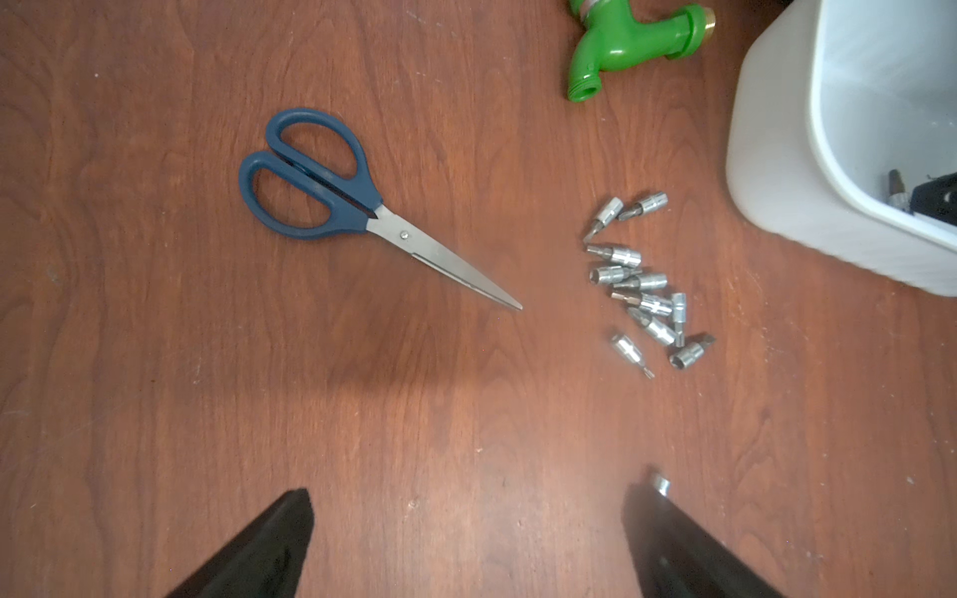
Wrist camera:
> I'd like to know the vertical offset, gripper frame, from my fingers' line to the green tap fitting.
up: 13.1 centimeters
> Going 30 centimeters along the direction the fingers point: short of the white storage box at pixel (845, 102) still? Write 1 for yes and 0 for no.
0
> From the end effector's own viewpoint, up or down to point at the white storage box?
up
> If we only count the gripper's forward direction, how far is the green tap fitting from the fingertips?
~18.9 centimeters
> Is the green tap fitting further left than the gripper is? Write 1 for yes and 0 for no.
0
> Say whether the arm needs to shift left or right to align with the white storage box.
right
